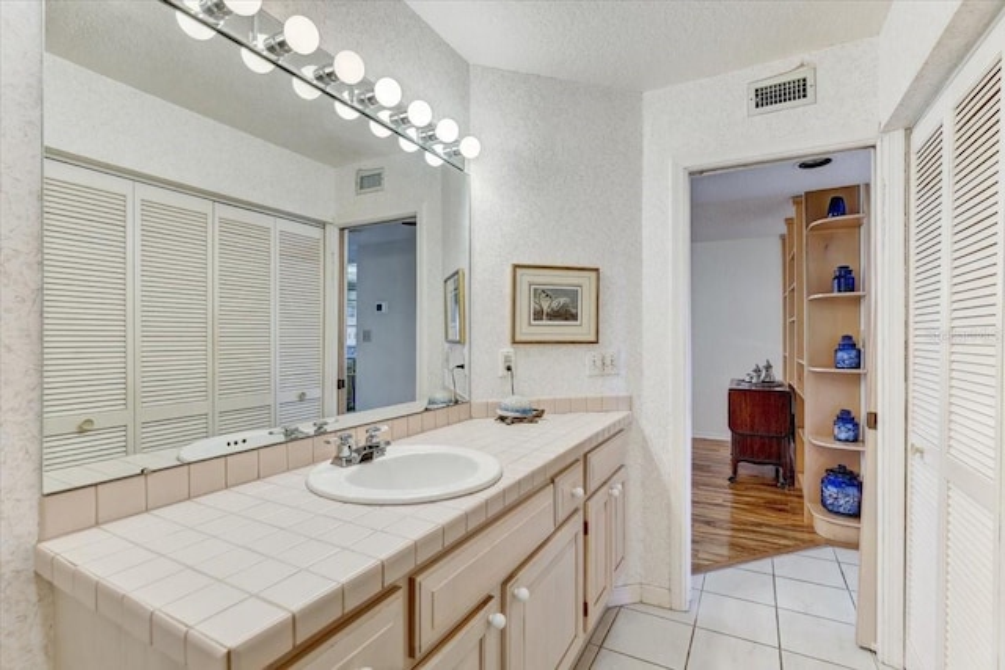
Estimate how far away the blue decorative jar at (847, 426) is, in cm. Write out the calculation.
Opposite edges: (846, 409), (846, 442)
Physical size ≈ 19.8 cm
Apparent size = 442 - 409 = 33 px
Focal length ≈ 480 px
Depth = focal length * physical size / apparent size = 480 * 19.8 / 33 = 288.0 cm
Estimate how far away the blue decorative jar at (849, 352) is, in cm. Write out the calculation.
Opposite edges: (847, 334), (847, 369)
Physical size ≈ 20.8 cm
Apparent size = 369 - 334 = 35 px
Depth = focal length * physical size / apparent size = 480 * 20.8 / 35 = 285.3 cm
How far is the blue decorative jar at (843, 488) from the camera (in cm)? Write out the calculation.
Opposite edges: (841, 464), (841, 516)
Physical size ≈ 30.3 cm
Apparent size = 516 - 464 = 52 px
Depth = focal length * physical size / apparent size = 480 * 30.3 / 52 = 279.7 cm
